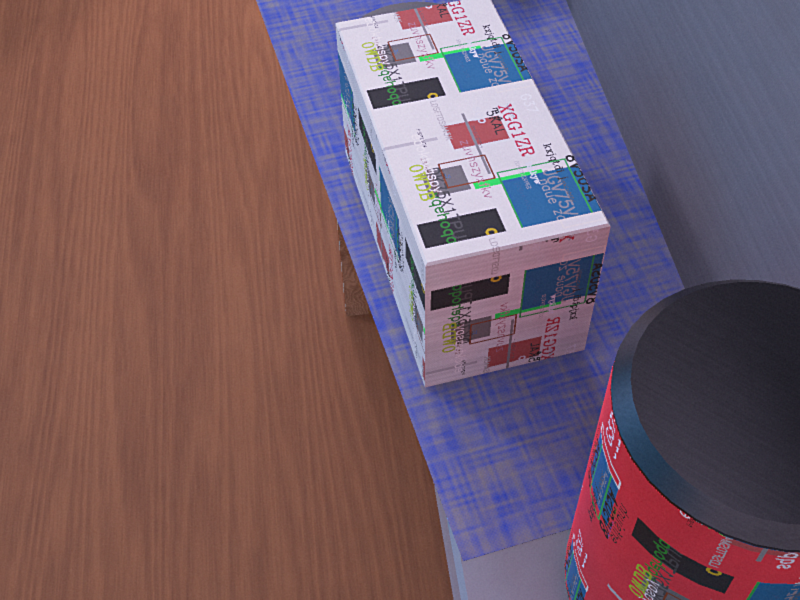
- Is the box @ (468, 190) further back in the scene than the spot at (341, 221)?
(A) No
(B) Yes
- (A) No
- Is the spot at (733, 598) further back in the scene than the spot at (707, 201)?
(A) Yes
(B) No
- (B) No
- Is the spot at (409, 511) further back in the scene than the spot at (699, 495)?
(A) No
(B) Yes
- (B) Yes
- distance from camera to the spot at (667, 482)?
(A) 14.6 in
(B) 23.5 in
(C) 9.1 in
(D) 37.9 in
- (C) 9.1 in
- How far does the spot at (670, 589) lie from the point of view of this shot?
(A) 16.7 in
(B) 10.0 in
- (B) 10.0 in
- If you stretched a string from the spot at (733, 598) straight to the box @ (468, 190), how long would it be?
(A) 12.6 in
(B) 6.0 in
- (B) 6.0 in
